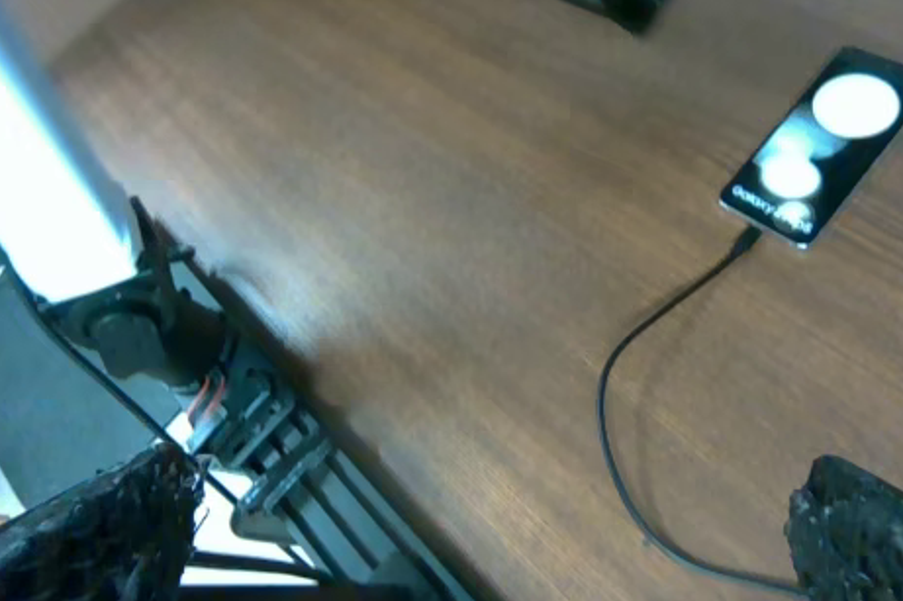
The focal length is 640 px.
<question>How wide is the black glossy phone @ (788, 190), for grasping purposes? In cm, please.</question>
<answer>About 7.1 cm, judging by the image.</answer>
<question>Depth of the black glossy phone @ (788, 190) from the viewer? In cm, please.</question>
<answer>I'd say 44.4 cm.</answer>
